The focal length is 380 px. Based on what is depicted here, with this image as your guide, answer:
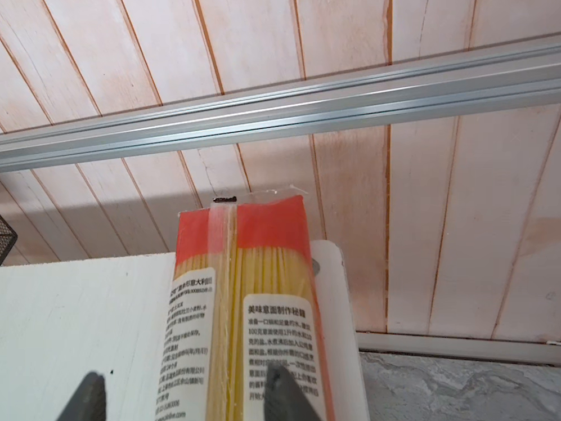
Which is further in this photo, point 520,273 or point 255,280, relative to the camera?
point 520,273

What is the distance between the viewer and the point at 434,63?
1.025 feet

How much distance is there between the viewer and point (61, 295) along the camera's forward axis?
0.838ft

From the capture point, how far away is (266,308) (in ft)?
0.648

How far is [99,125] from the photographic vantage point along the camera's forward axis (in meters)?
0.358

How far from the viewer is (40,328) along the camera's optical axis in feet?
0.787

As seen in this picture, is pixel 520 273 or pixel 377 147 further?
pixel 520 273

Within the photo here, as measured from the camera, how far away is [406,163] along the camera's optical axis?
1.208 ft

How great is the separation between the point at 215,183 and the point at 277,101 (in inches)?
4.80

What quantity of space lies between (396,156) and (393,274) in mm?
161

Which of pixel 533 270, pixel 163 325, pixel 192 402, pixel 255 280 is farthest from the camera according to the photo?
pixel 533 270

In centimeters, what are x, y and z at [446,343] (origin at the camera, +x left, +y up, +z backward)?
(-19.8, -15.4, -56.2)

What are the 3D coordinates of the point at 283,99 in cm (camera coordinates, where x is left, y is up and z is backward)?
(0.0, 8.8, -32.6)

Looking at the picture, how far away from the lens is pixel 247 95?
1.107ft

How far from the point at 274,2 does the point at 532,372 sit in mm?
493

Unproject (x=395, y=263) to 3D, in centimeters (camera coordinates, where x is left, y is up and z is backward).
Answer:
(-11.8, -5.1, -46.4)

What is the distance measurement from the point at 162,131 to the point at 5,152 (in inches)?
7.77

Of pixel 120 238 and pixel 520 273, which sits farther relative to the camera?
pixel 120 238

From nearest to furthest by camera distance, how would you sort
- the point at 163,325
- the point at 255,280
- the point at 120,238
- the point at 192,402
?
the point at 192,402, the point at 255,280, the point at 163,325, the point at 120,238

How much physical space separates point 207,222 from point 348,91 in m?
0.157

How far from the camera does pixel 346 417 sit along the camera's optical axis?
188 millimetres

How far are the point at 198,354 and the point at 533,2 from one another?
1.009ft

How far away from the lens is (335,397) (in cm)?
19.3
